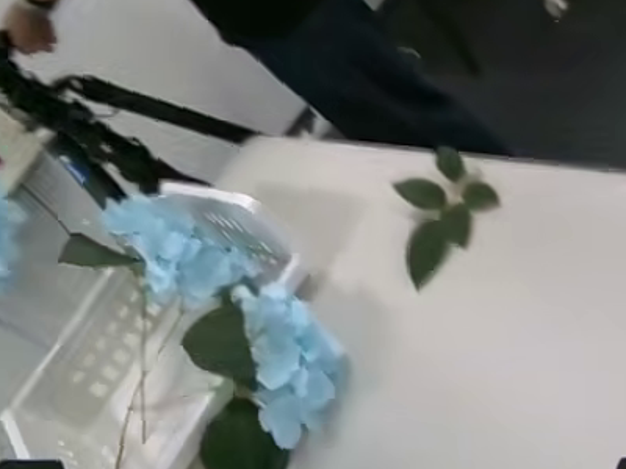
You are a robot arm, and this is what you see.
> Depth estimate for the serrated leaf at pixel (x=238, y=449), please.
0.571 m.
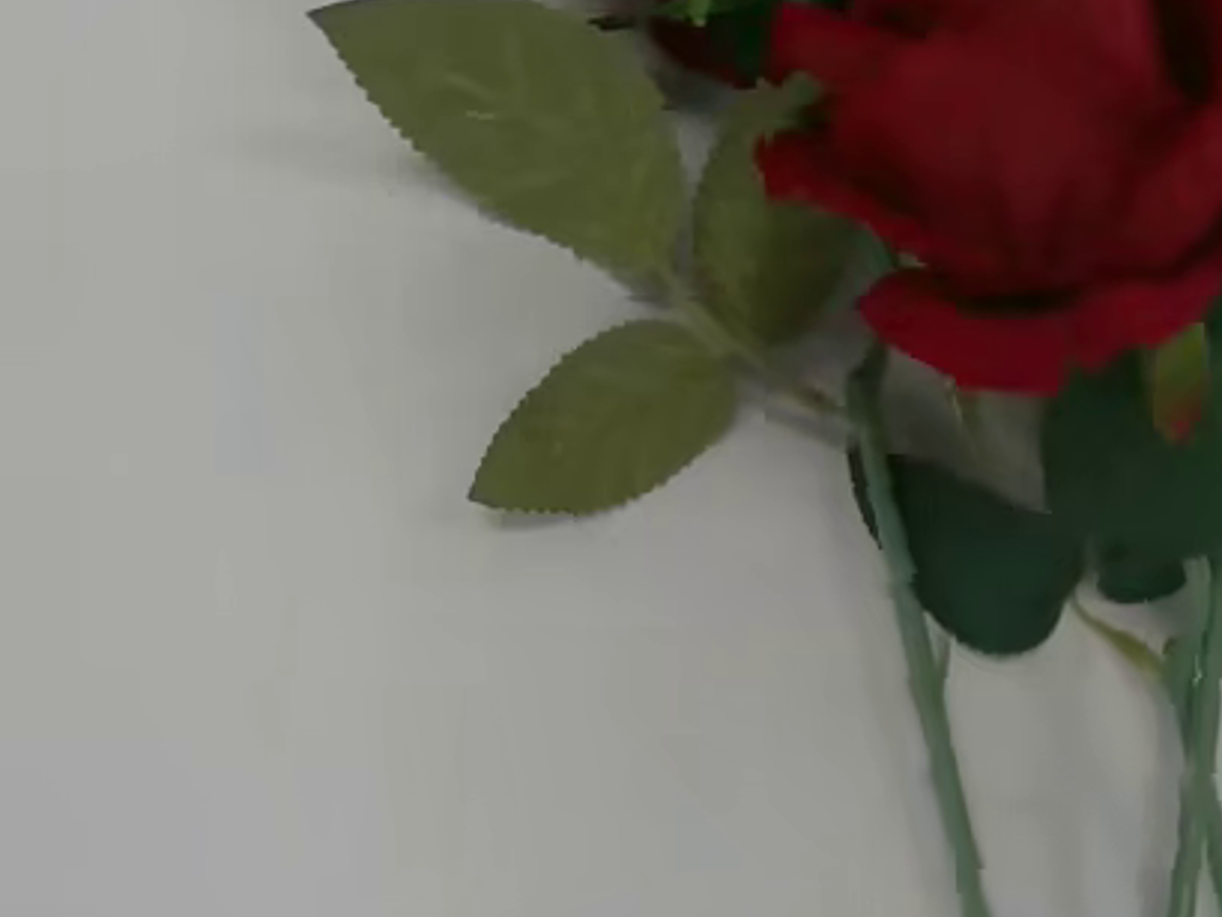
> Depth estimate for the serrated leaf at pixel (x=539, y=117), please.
0.215 m.
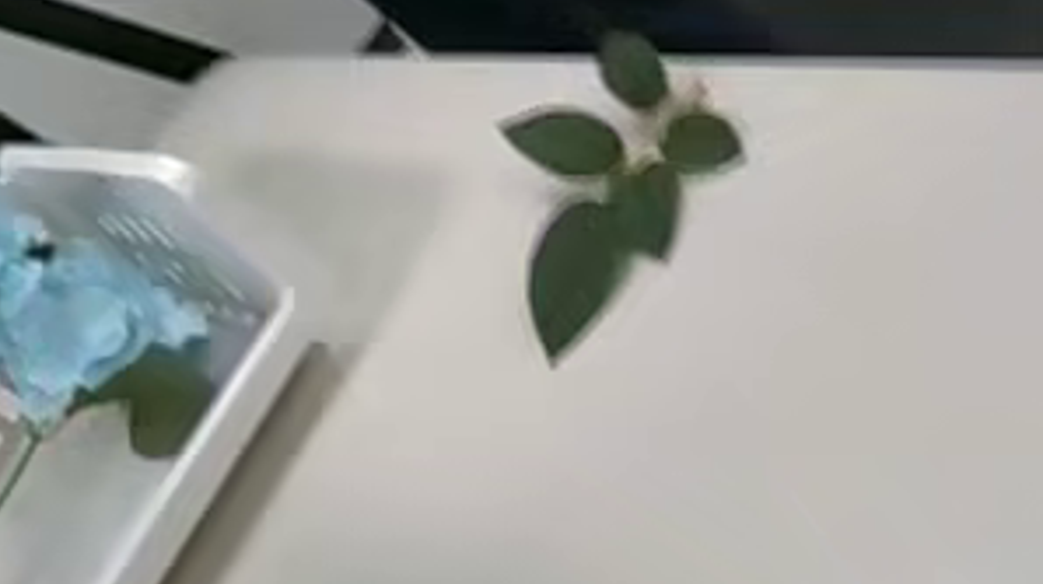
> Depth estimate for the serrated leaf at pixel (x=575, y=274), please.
0.580 m.
